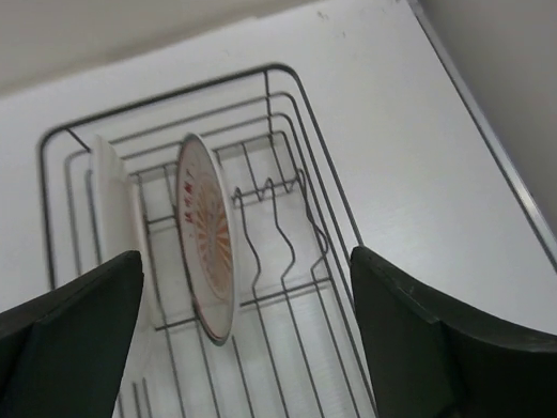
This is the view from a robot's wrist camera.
(1) Find the depth of the spot at pixel 281,143. Tell me briefly.
Solution: Depth: 48.1cm.
(2) From where this photo was taken, how far away is the spot at pixel 364,6? Answer in a sentence.
Solution: I'd estimate 54.3cm.
(3) How far is the spot at pixel 113,274 to the spot at pixel 59,88? Tell me briefly.
Solution: Close to 50.7cm.
(4) From the viewpoint of this shot, is the spot at pixel 113,274 under 6cm away?
Solution: no
(5) Depth comparison between the spot at pixel 537,167 and the spot at pixel 345,365: which is farther? Answer in a sentence.
Solution: That's the spot at pixel 537,167.
(6) I need the actual distance from the spot at pixel 431,115 to the spot at pixel 345,365, not the on-screen one. Answer in a sentence.
Solution: They're about 28.9cm apart.
(7) If you measured straight from the spot at pixel 364,6 to the spot at pixel 537,167 with a ruler, what would you get? Tell me briefly.
Solution: Best guess: 28.5cm.
